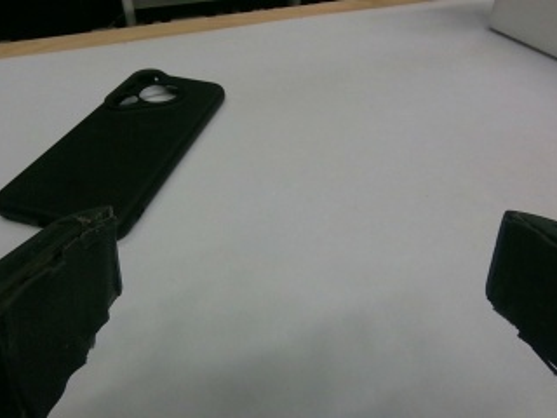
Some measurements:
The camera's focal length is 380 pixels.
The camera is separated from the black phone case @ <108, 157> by 0.222 m.
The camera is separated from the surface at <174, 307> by 0.166 m.
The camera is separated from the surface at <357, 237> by 0.201 m.
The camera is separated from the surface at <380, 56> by 0.368 m.
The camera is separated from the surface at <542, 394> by 0.150 m.
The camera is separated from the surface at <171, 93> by 0.286 m.
